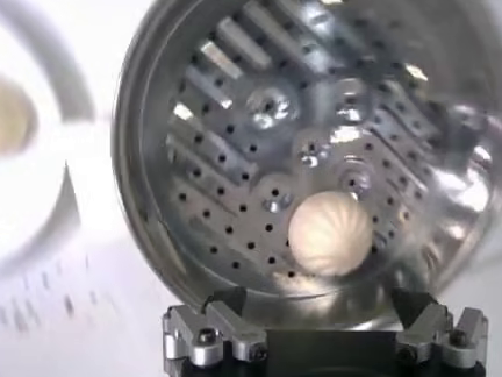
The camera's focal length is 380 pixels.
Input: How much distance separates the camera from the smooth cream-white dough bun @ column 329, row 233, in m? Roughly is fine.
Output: 0.34 metres
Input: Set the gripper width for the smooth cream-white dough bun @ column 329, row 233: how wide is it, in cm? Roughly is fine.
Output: 8 centimetres
